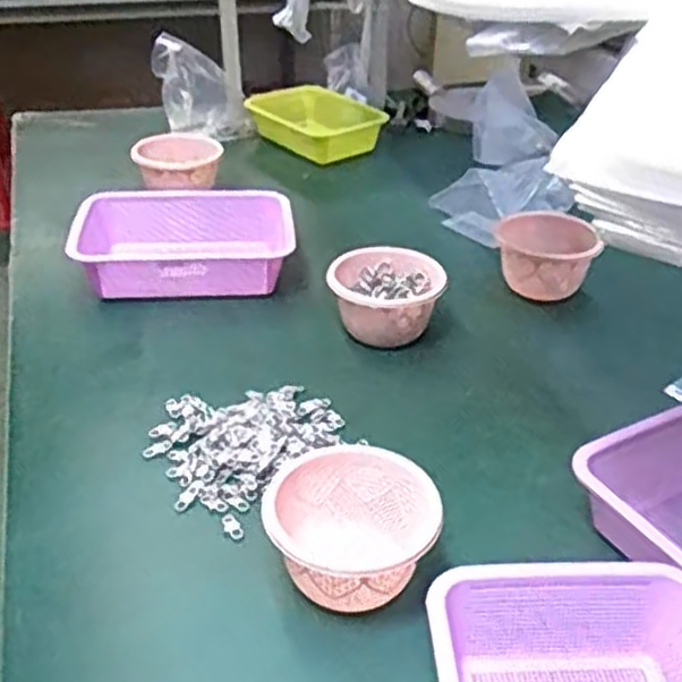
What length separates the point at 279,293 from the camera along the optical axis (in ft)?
3.699

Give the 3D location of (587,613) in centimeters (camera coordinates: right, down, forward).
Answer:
(19.5, 21.5, 65.5)

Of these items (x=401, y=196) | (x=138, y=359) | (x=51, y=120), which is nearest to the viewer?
(x=138, y=359)

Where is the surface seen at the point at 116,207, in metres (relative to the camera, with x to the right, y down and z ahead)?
(-0.300, -0.178, 1.128)

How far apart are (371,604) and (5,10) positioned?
64.27 inches

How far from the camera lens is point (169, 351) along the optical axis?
1.006 meters

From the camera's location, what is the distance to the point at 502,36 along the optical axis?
1.921 feet

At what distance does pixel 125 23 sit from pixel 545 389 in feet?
4.519

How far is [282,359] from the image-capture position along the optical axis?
1004mm

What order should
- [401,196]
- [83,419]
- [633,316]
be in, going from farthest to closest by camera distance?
[401,196] → [633,316] → [83,419]

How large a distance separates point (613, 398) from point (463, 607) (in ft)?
1.309

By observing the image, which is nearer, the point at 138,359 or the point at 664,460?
the point at 664,460

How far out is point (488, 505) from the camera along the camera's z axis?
0.826 m

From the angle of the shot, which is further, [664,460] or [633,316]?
[633,316]

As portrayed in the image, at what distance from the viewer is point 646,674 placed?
2.149 feet

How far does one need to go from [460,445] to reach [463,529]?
119 mm

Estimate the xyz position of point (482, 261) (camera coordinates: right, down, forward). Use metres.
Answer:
(0.208, -0.118, 1.230)

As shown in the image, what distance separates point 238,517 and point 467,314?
1.492ft

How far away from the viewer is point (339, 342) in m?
1.036

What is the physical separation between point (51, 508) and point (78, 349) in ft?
0.825

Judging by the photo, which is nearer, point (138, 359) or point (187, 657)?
point (187, 657)

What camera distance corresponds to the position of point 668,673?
25.49 inches

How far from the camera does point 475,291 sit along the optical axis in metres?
1.147
